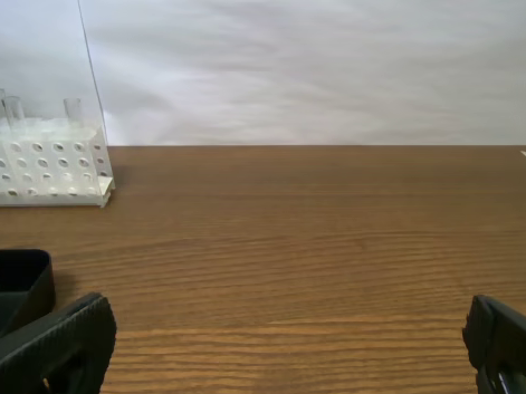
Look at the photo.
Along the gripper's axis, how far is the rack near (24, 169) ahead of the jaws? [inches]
roughly 11.7in
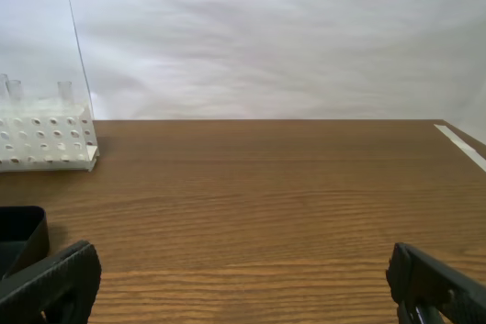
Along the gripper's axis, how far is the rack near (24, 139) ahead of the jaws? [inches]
roughly 11.7in
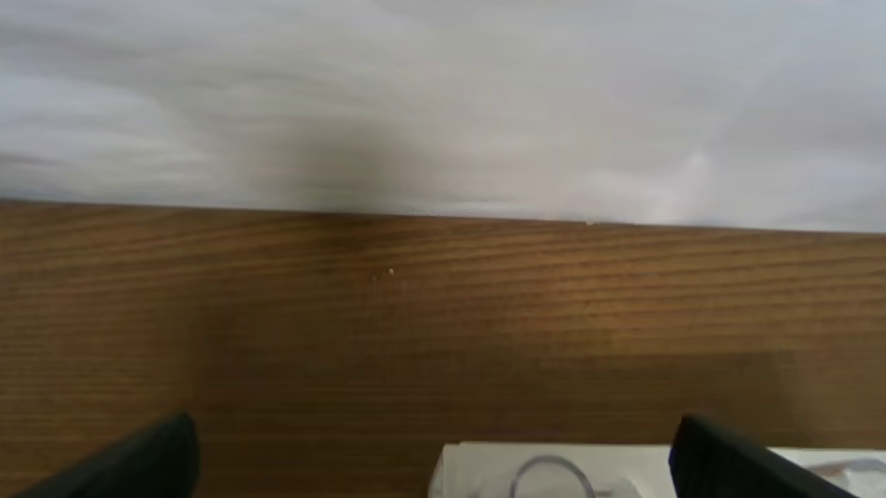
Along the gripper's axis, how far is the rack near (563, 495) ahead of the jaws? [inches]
roughly 0.7in
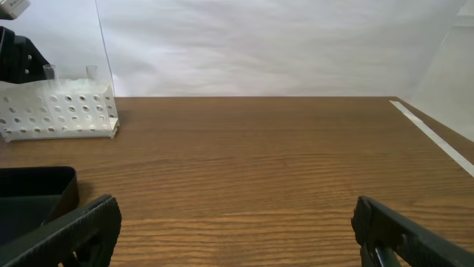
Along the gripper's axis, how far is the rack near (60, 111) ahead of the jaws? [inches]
roughly 11.7in
